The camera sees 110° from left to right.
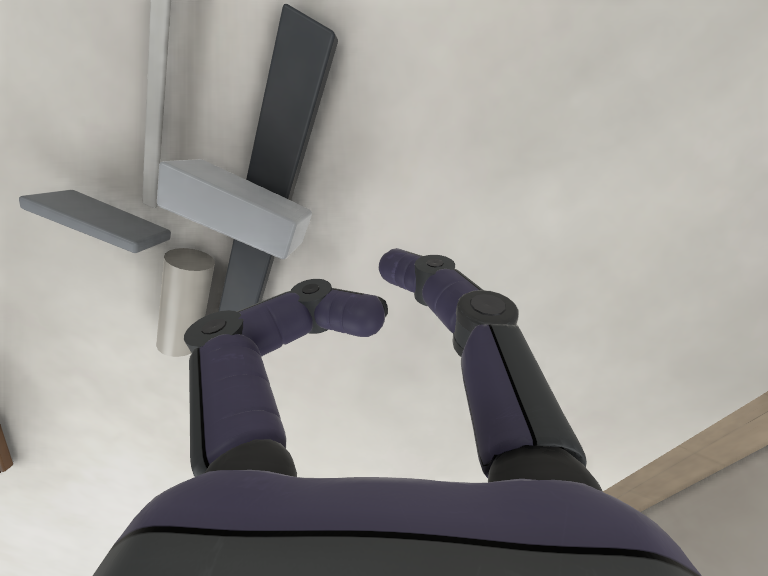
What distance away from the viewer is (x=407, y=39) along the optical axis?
0.446ft

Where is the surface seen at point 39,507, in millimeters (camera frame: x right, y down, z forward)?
(-495, 315, 388)

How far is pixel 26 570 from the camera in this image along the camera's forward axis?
0.51m

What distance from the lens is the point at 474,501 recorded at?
39mm

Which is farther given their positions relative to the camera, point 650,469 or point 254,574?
point 650,469

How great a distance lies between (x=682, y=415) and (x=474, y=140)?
0.31 meters

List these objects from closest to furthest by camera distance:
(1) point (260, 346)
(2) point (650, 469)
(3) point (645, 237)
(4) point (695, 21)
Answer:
(1) point (260, 346) < (4) point (695, 21) < (3) point (645, 237) < (2) point (650, 469)

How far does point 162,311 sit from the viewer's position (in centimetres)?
18.7

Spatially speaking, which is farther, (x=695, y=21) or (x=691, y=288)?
(x=691, y=288)

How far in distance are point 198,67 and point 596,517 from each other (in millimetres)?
224

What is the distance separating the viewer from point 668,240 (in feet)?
0.58

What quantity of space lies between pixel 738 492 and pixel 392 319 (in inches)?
100.02

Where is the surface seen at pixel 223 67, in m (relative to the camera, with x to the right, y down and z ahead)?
(-0.086, -0.118, 0.145)

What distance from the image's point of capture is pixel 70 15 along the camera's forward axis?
13.7cm

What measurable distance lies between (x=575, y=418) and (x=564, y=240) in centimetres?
18.4

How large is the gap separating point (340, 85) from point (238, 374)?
0.15 m

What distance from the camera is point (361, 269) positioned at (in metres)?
0.20

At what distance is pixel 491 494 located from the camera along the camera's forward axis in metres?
0.04

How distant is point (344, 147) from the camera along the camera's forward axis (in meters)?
0.16

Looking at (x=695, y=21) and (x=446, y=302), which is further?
(x=695, y=21)

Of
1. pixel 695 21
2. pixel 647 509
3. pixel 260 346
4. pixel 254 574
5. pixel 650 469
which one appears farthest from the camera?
pixel 647 509

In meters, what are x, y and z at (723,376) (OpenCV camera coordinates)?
(0.283, 0.074, 0.225)

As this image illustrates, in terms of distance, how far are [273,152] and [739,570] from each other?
2694 mm
